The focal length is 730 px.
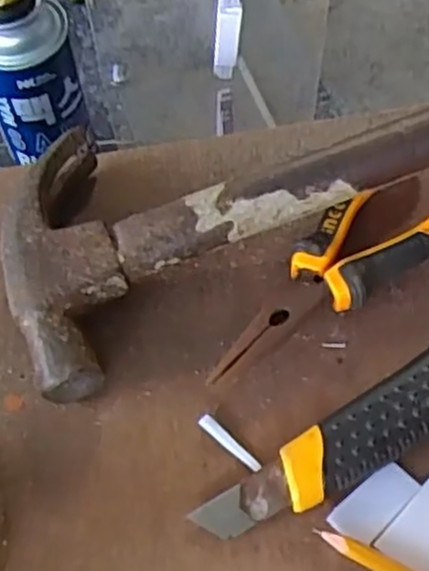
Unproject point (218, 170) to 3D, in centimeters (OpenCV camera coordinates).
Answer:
(0.2, -5.8, 38.5)

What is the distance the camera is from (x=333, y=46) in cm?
143.7

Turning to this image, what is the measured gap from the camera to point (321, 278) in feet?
1.108

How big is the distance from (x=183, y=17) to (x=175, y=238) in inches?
8.16

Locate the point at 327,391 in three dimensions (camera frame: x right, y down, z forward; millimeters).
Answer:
(51, 48, 328)

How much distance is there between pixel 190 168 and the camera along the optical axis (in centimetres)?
38.4

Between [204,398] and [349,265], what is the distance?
0.089 metres

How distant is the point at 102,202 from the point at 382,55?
1195 mm

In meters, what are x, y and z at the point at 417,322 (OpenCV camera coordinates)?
(0.095, 0.018, 0.344)

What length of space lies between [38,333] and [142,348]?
5.0 centimetres

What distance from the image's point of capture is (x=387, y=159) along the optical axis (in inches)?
13.31

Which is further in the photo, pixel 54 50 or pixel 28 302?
pixel 54 50

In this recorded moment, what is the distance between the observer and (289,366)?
33.4 centimetres

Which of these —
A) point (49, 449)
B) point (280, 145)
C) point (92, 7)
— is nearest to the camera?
point (49, 449)

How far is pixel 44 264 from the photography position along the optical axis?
32.8 cm

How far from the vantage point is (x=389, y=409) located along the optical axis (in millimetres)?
303

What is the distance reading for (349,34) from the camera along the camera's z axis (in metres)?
1.461

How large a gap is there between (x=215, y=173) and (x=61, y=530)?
19.2cm

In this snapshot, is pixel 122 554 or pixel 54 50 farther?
pixel 54 50

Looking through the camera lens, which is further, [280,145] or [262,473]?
[280,145]

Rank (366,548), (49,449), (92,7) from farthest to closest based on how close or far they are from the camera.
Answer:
(92,7), (49,449), (366,548)

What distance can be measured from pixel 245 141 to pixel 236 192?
6.7cm

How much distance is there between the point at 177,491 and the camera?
307mm
